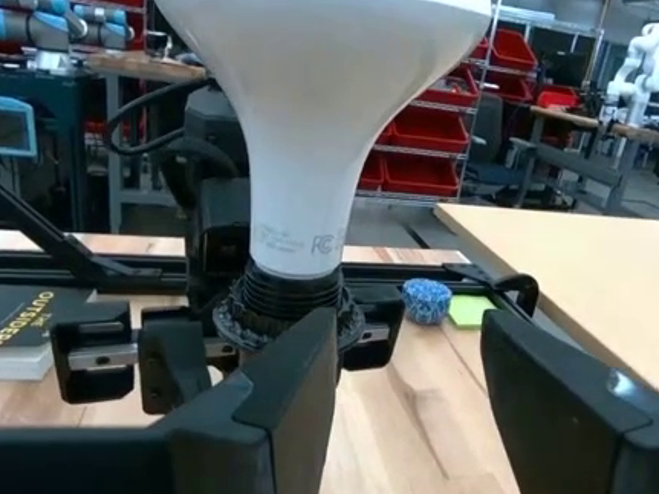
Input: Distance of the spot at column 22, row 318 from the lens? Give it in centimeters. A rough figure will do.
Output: Around 49 centimeters.
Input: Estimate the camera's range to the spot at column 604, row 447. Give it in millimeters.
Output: The depth is 60 millimeters.
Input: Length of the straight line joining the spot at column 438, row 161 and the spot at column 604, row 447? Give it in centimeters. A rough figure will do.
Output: 335 centimeters
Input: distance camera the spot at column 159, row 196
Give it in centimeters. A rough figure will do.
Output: The camera is 241 centimeters from the spot at column 159, row 196.
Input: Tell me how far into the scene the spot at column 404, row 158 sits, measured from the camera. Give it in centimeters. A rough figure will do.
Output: 326 centimeters or so.
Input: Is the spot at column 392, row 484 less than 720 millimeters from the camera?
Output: Yes
